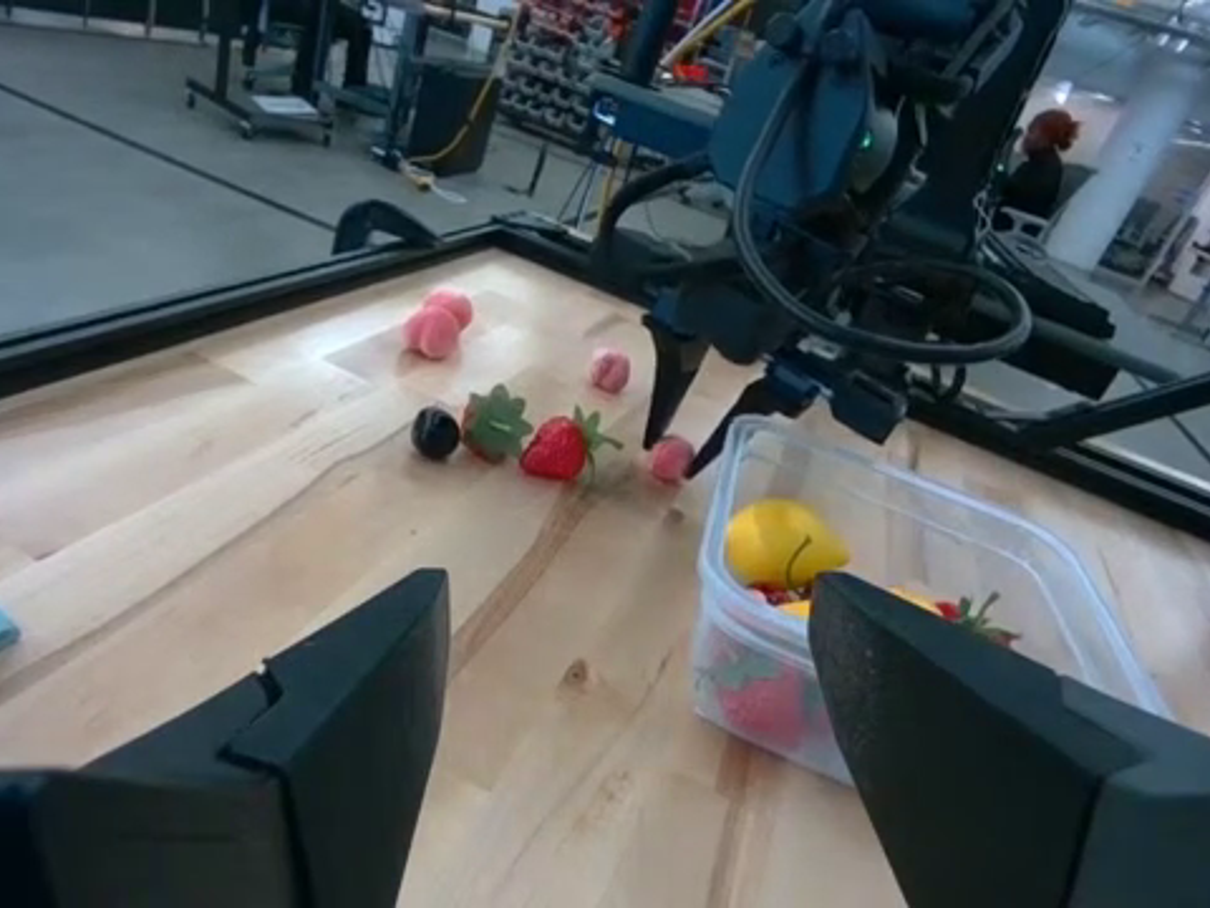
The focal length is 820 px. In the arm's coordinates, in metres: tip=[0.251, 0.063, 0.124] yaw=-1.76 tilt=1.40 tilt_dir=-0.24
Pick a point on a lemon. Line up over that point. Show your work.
Lemon: pixel (785, 546)
Spot straight below the gripper: below the picture
Gap right in the picture ~ 0.133 m
Gap up in the picture ~ 0.229 m
Picture right, in the arm's axes = (cos(yaw), sin(yaw)) = (cos(-1.76), sin(-1.76)) = (-0.188, -0.982)
Picture up, in the arm's axes = (-sin(yaw), cos(yaw)) = (0.982, -0.188)
Move = gap right * picture right + gap up * picture up = 0.133 * (-0.188, -0.982) + 0.229 * (0.982, -0.188) = (0.200, -0.174) m
Target = tip + move = (0.251, 0.063) + (0.200, -0.174) = (0.451, -0.111) m
Distance to move = sqrt(0.200**2 + (-0.174)**2) = 0.265 m
Already lined up (within 0.02 m)? 0.265 >= 0.02, so no
